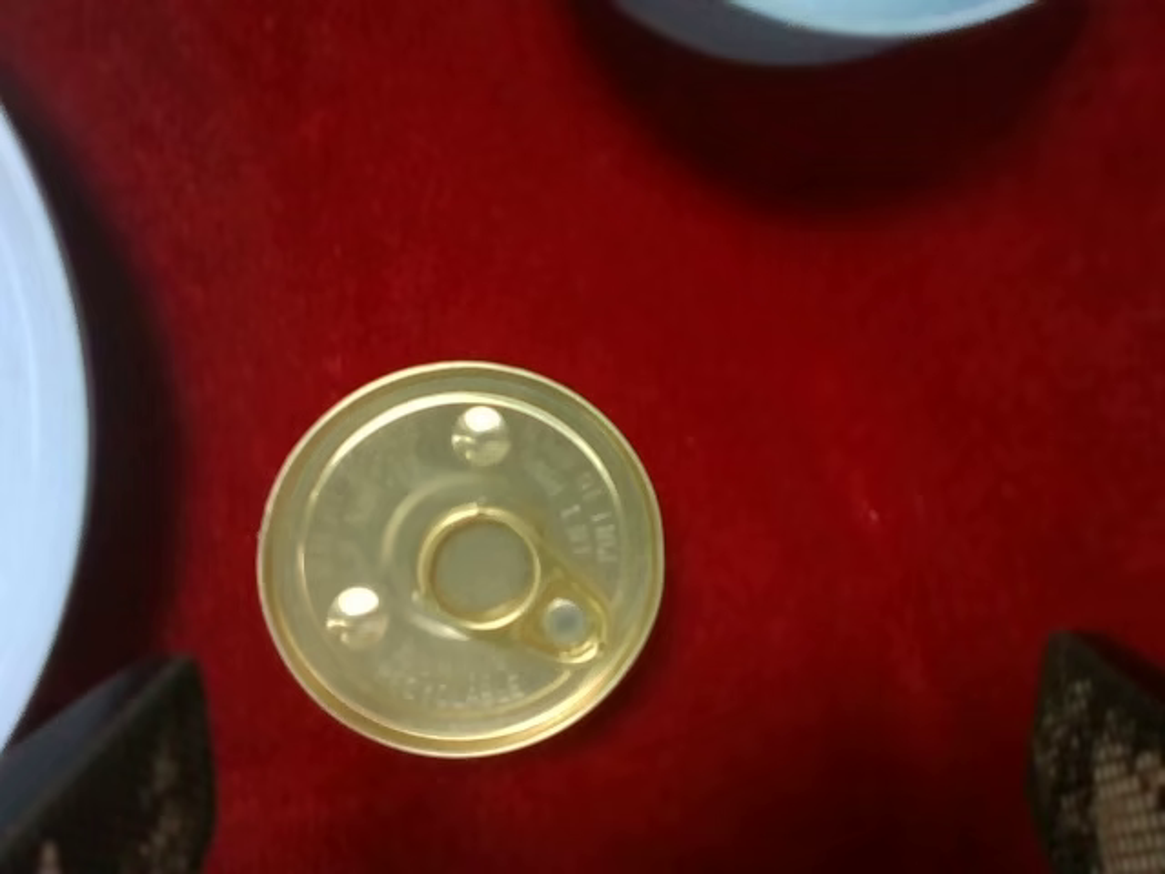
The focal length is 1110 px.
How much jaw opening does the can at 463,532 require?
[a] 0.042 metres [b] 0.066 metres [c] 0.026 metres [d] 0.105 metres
[b]
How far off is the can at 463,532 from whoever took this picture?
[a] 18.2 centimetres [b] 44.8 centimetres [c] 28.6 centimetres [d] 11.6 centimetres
[a]
